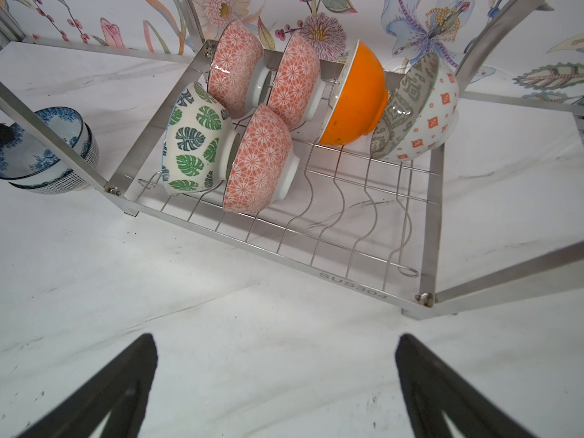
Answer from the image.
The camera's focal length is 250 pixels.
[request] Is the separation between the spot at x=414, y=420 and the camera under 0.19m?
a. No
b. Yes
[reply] b
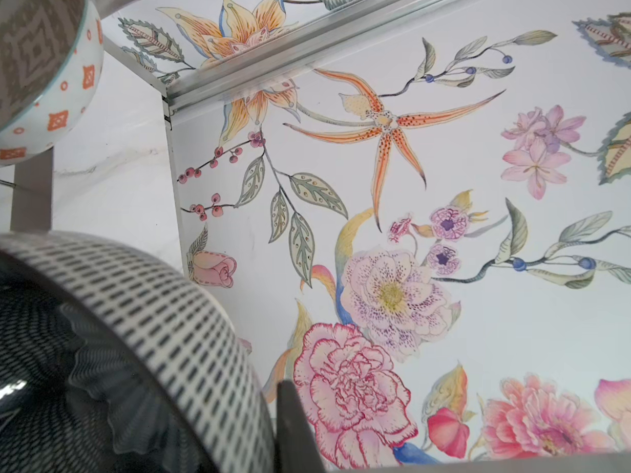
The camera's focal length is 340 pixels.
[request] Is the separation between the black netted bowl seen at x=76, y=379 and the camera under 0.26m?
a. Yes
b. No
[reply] a
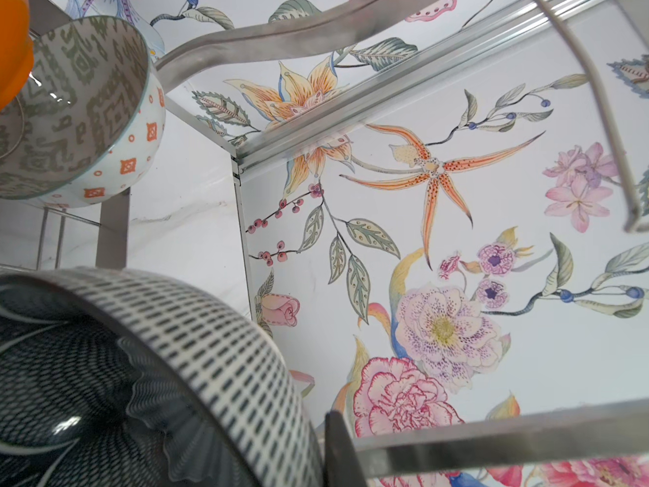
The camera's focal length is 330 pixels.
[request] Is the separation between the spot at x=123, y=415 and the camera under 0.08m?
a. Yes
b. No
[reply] b
